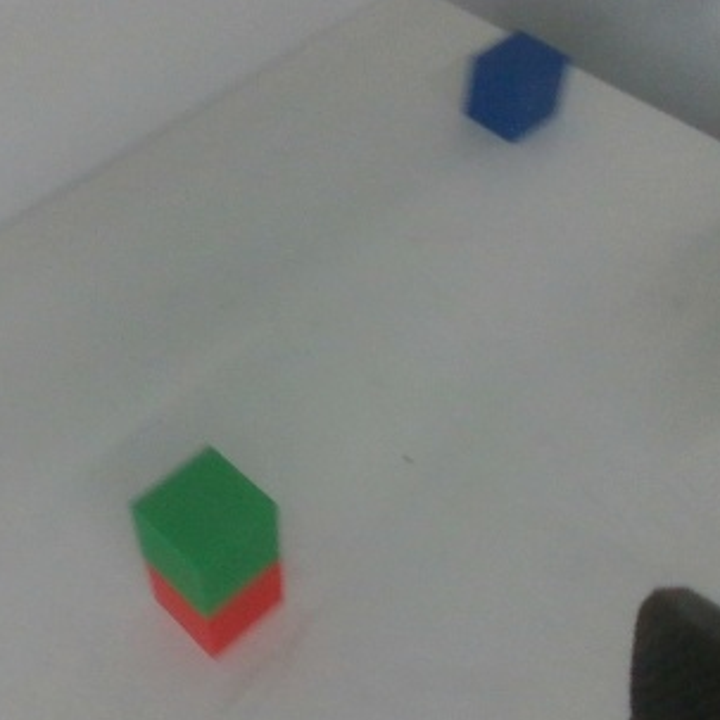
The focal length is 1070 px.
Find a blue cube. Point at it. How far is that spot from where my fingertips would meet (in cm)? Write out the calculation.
Where the fingertips would meet: at (325, 670), depth ≈ 11.9 cm
Blue cube: at (516, 86), depth ≈ 76.2 cm
Forward = object depth - fingertip depth = 76.2 - 11.9 = 64.3 cm
Right of the fingertips ≈ 15.5 cm
Down from the fingertips ≈ -25.9 cm
Distance = sqrt(forward^2 + right^2 + down^2) = sqrt(64.3^2 + 15.5^2 + (-25.9)^2) = 71.0 cm
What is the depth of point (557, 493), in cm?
61.3
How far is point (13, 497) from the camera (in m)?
0.646
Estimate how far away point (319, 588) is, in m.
0.591
